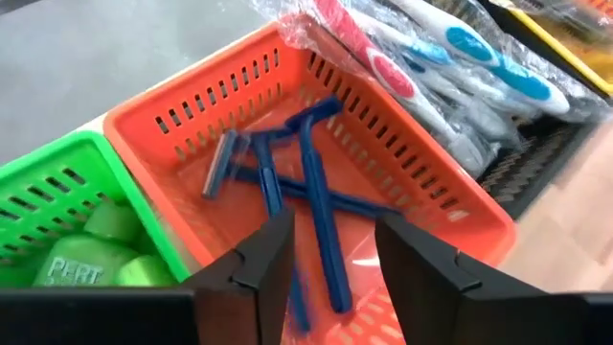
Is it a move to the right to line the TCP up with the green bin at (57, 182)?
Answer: no
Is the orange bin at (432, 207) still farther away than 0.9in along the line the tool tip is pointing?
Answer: yes
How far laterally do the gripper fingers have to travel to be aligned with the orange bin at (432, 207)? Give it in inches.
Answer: right by 2.2in
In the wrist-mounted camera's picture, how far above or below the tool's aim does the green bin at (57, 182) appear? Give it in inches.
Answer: up by 0.3in
